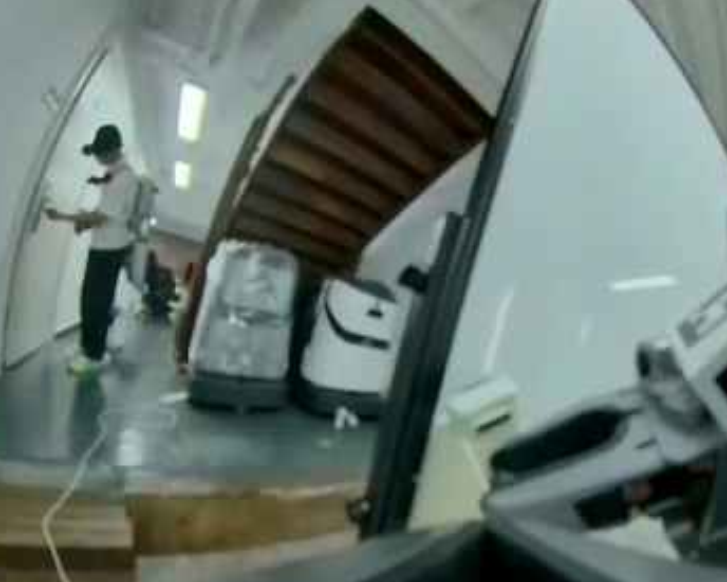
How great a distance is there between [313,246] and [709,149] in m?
3.00

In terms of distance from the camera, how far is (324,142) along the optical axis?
2.45 meters

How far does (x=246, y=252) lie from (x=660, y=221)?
2257mm

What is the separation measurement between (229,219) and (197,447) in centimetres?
192.9

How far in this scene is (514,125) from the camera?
28.3 centimetres

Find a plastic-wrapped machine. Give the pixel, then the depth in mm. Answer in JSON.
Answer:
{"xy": [246, 329], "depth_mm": 2230}

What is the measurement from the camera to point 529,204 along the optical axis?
285 mm

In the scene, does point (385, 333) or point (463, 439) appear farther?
point (385, 333)

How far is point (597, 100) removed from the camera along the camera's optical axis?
31.7 cm

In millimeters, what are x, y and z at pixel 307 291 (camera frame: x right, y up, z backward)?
(-436, 4, -2632)

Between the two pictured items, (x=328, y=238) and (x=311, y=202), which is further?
(x=328, y=238)

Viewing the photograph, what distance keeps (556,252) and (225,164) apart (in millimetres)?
4587

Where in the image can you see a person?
[106, 246]

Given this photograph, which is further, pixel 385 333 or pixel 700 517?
pixel 385 333

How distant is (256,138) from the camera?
9.247 feet

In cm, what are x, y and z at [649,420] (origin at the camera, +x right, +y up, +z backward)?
(13.4, -5.8, -10.2)

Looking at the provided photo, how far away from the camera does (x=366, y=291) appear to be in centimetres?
239.4

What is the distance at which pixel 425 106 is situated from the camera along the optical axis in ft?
7.44

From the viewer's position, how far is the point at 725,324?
0.242 feet
